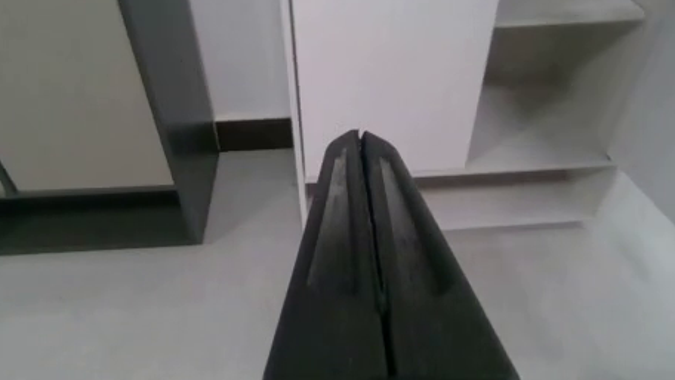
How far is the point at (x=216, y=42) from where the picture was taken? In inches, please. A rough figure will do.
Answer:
33 inches
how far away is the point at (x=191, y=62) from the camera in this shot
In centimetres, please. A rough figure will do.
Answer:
80 centimetres
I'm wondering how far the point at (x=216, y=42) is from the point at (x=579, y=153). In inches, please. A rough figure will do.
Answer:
25 inches
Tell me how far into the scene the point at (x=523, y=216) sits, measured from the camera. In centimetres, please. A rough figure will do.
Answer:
81 centimetres
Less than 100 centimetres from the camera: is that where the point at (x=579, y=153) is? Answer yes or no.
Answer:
yes
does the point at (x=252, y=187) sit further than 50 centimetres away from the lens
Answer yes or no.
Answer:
yes
